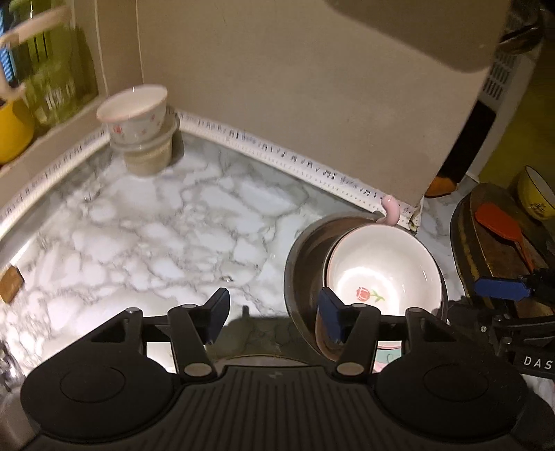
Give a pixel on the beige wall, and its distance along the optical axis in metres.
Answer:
(278, 87), 0.281 metres

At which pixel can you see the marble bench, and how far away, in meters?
(146,222), 0.328 meters

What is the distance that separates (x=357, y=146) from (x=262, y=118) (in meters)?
0.130

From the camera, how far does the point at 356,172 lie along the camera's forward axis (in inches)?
12.36

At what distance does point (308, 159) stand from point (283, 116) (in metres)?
0.067

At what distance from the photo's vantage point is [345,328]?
0.102 metres

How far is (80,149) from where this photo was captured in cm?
31.9

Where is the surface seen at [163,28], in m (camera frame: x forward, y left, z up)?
(0.274, 0.168, 0.303)

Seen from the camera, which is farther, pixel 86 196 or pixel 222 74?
pixel 86 196

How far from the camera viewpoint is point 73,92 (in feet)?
0.855

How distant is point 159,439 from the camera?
0.112 feet

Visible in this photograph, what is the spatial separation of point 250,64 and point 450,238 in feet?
1.349

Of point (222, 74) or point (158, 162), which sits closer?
point (222, 74)

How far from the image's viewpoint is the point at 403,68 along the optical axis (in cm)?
19.5

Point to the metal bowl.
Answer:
(305, 264)

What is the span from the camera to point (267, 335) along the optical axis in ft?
0.845

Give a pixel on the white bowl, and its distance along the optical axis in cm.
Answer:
(382,267), 25.1 cm

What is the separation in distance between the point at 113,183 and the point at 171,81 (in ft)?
0.629

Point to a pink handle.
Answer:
(390, 208)

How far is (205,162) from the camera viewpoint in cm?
41.0

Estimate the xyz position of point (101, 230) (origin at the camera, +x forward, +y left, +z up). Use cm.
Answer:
(30.9, 24.7, 0.0)

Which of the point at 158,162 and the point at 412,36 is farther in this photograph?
the point at 158,162
